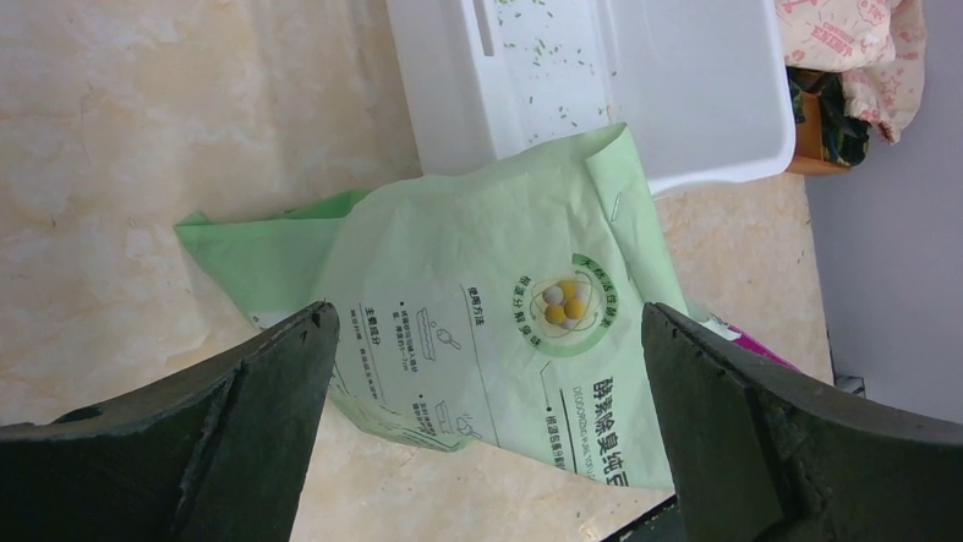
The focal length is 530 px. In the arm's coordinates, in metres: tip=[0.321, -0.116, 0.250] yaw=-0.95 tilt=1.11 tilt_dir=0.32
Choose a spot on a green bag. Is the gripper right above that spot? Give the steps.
Green bag: at (488, 278)
Where the gripper would land: (357, 322)
Error right in the picture ~ 0.042 m
Error up in the picture ~ 0.019 m
Picture right, in the arm's axes = (cos(yaw), sin(yaw)) = (cos(-0.95), sin(-0.95)) = (0.582, -0.813)
Picture up, in the arm's axes = (-sin(yaw), cos(yaw)) = (0.813, 0.582)
Move = error right * picture right + error up * picture up = 0.042 * (0.582, -0.813) + 0.019 * (0.813, 0.582) = (0.040, -0.023) m
New position = tip + move = (0.321, -0.116) + (0.040, -0.023) = (0.361, -0.139) m
Length of the move = sqrt(0.040**2 + (-0.023)**2) = 0.046 m
Lined up (within 0.02 m)? 0.046 >= 0.02, so no
